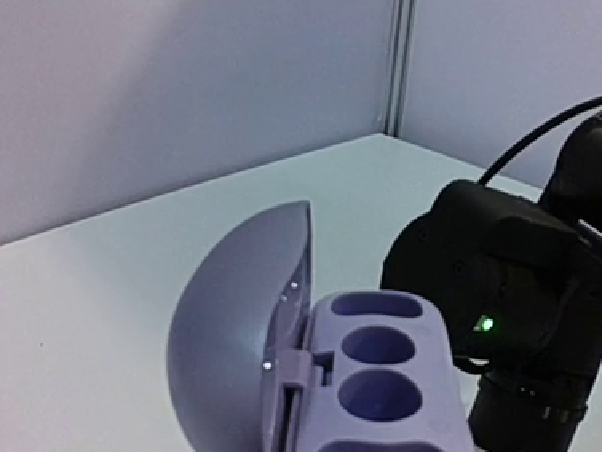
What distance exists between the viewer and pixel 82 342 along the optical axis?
0.46 m

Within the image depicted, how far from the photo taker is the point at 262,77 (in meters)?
0.81

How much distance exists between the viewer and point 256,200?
74.4cm

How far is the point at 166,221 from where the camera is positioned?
67.0 centimetres

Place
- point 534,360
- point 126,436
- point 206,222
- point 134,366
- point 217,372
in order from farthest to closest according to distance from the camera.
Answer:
point 206,222
point 134,366
point 126,436
point 534,360
point 217,372

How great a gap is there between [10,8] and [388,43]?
0.70 metres

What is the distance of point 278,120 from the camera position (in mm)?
862

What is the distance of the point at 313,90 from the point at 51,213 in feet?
1.55

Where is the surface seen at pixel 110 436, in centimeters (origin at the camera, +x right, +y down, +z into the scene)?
(-14.3, 15.4, 36.7)

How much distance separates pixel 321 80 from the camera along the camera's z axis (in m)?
0.90

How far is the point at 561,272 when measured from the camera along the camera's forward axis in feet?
0.66

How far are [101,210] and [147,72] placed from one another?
188 millimetres

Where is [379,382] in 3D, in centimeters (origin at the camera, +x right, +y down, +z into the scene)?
(1.2, 2.5, 8.3)

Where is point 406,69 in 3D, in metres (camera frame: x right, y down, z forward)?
(0.204, -0.309, 1.025)

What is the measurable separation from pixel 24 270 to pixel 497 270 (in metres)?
0.52

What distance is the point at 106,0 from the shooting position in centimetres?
58.0

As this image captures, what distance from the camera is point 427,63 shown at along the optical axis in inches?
38.91

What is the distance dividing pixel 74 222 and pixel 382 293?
64.4 cm

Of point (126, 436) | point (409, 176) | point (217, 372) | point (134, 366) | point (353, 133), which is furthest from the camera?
point (353, 133)

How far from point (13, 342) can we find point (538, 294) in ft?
1.45

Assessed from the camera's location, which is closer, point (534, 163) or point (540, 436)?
point (540, 436)

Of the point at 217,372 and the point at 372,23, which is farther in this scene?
the point at 372,23
